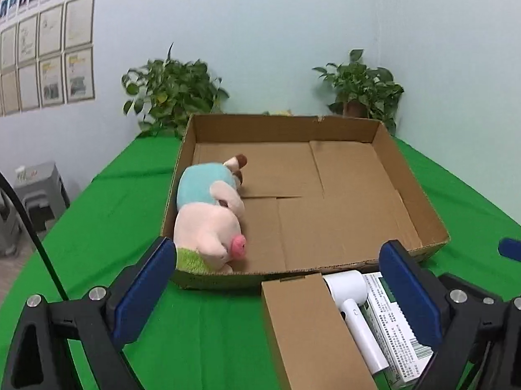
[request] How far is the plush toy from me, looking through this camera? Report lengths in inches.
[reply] Maybe 11.2 inches.
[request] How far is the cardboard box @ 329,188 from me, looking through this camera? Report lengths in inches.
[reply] Maybe 19.1 inches.
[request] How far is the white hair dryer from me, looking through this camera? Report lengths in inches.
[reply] Maybe 11.0 inches.
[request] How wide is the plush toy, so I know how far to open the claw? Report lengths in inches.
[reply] About 3.5 inches, judging by the image.
